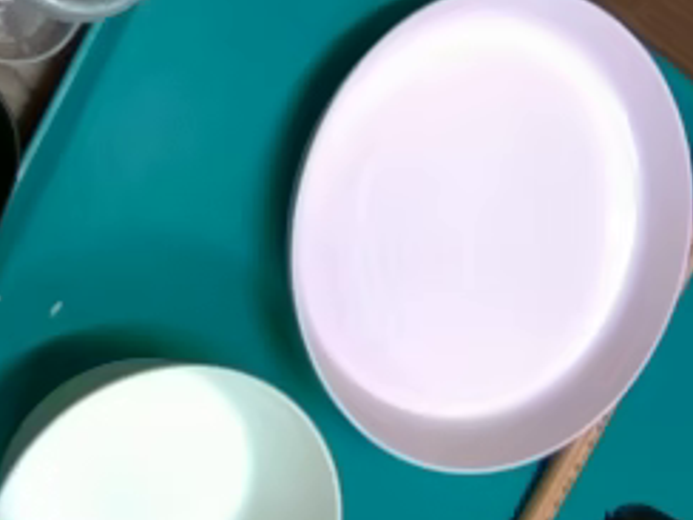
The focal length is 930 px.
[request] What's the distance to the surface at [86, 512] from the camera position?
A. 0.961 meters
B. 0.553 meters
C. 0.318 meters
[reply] C.
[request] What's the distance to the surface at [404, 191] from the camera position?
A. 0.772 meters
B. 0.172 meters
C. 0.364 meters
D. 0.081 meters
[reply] C.
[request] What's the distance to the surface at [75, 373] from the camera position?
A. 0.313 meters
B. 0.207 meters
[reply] A.
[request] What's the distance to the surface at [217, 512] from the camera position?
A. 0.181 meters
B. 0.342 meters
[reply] B.
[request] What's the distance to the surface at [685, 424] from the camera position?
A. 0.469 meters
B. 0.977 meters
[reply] A.
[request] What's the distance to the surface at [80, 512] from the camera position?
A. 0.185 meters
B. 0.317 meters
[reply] B.
